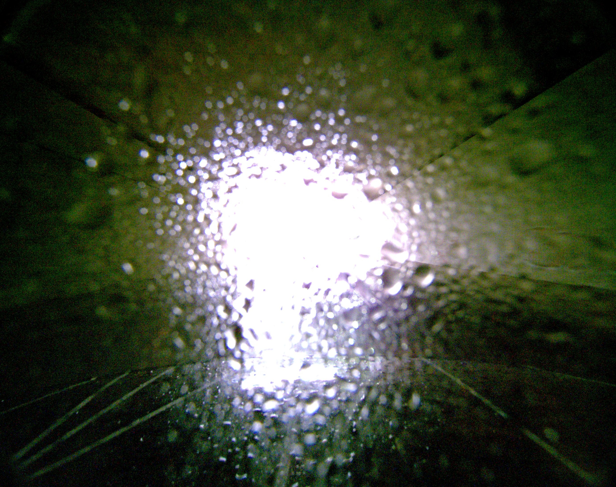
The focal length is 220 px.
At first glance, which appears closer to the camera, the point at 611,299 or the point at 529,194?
the point at 611,299

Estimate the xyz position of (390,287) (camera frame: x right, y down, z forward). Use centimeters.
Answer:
(295, 152, 785)

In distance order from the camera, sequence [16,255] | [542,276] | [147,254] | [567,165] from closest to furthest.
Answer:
1. [16,255]
2. [567,165]
3. [542,276]
4. [147,254]

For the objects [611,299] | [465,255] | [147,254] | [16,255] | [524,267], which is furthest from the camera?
[465,255]

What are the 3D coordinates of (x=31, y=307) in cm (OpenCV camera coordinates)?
(-651, 145, 506)

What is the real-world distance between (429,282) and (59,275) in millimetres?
11872

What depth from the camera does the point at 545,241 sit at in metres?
6.83

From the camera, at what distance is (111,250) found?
23.4ft

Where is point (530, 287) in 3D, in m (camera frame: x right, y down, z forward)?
(6.94, 1.31, 6.79)

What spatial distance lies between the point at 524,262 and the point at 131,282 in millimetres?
14011

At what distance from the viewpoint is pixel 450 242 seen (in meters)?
11.5

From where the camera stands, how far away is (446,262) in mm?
11809

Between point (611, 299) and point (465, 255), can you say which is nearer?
point (611, 299)

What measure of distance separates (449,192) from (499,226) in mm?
3641

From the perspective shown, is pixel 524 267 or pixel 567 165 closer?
pixel 567 165

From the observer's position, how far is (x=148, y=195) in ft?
28.9

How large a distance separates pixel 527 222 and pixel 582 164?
2.08m

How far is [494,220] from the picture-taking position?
8697 millimetres

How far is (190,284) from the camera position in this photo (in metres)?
8.46

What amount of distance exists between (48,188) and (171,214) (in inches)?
189

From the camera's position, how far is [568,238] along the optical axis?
6.20 metres

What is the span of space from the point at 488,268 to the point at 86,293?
1428 centimetres

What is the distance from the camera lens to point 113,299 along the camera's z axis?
621 centimetres
